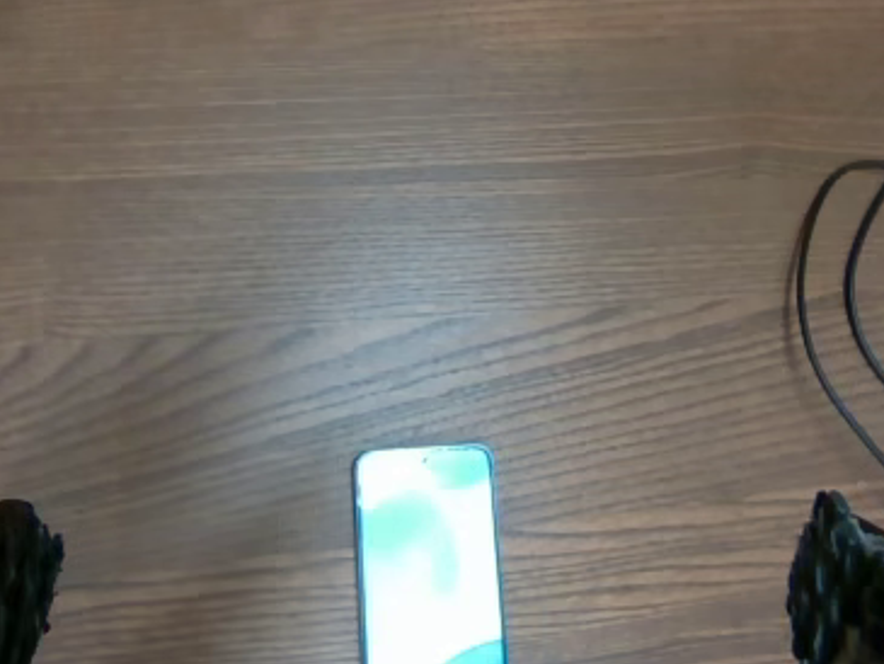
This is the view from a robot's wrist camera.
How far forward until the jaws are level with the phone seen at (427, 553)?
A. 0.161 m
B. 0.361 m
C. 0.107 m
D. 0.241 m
D
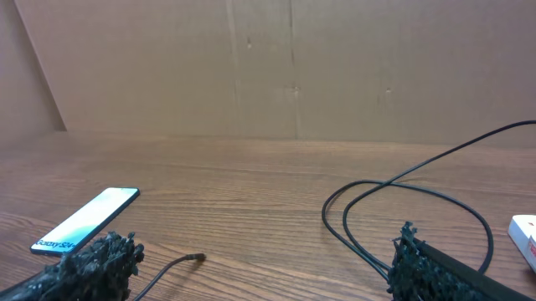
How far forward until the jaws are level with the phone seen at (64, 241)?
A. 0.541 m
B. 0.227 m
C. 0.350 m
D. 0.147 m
B
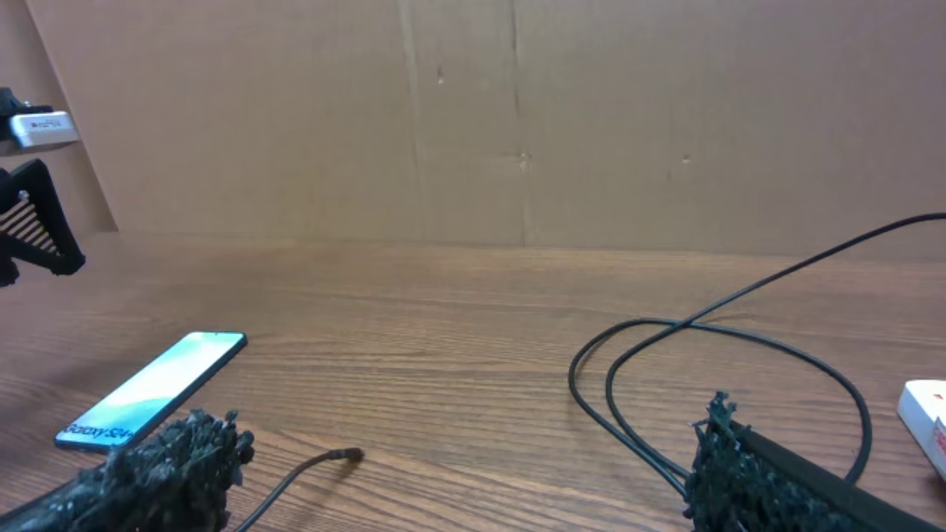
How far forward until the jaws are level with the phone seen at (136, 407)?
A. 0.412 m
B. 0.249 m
B
